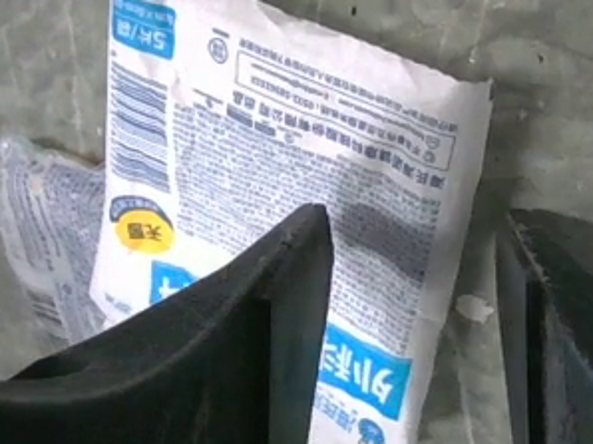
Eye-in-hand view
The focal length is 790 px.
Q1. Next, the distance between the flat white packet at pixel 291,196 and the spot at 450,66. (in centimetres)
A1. 4.1

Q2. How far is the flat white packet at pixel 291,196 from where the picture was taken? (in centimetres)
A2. 15.9

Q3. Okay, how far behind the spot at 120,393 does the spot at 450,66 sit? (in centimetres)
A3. 8.0

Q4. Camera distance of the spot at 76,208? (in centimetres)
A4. 22.4

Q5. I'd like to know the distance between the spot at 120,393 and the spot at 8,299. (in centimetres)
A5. 26.2

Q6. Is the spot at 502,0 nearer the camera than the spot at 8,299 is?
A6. yes

